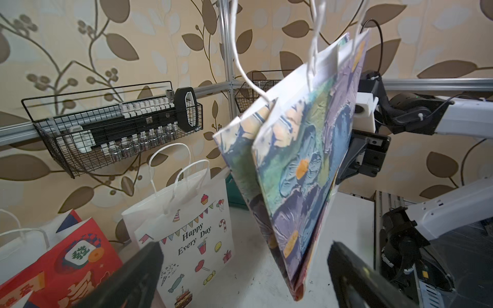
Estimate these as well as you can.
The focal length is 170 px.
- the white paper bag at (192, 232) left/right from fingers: left 0.120 meters
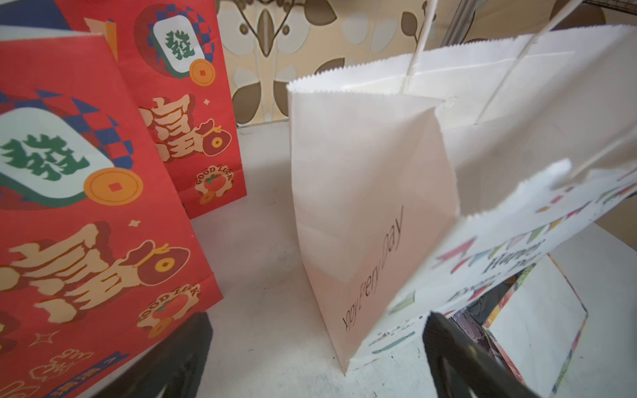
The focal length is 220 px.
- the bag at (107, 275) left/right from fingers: left 0.154 meters
